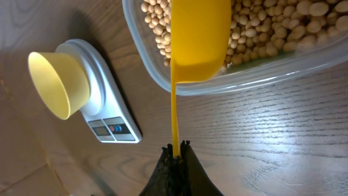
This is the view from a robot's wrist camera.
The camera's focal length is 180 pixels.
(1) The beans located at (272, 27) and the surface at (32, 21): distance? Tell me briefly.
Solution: Around 0.526 m.
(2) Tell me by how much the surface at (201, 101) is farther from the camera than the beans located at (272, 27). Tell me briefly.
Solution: 0.113 m farther.
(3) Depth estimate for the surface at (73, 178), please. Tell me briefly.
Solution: Maybe 0.772 m.
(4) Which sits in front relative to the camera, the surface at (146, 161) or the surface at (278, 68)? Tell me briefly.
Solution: Going with the surface at (278, 68).
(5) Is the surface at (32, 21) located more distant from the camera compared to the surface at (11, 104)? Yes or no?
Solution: no
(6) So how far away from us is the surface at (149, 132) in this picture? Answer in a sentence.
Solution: I'd say 0.322 m.
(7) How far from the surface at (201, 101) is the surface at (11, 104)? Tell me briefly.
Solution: Straight line: 1.025 m.
